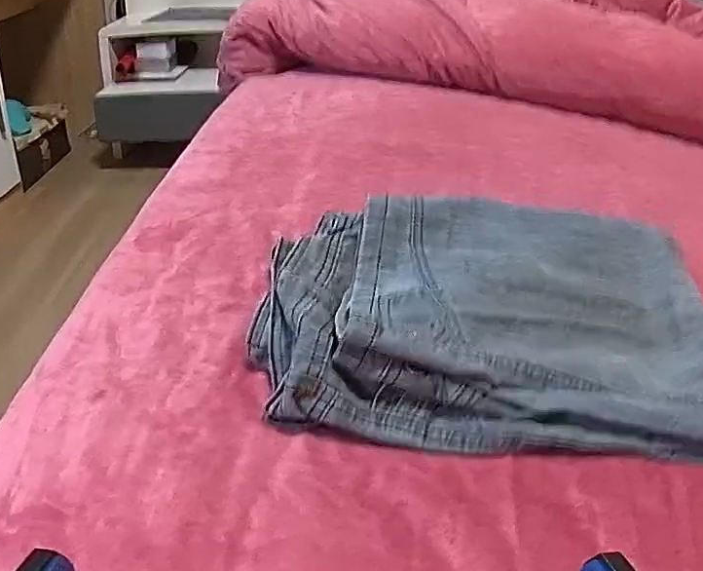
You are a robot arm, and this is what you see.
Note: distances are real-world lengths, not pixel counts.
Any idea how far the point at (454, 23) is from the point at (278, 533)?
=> 857 millimetres
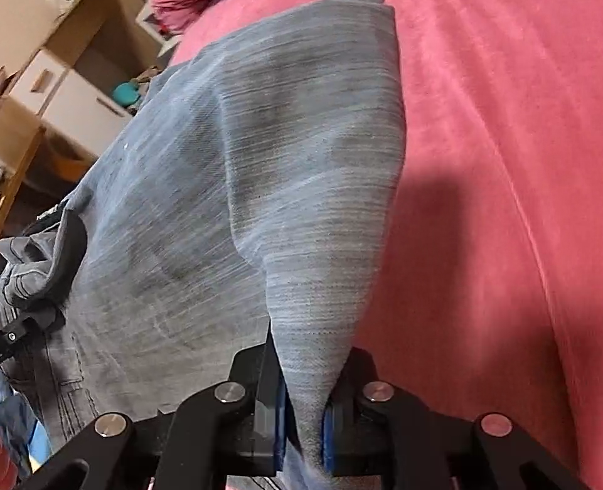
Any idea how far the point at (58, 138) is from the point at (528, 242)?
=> 1520 millimetres
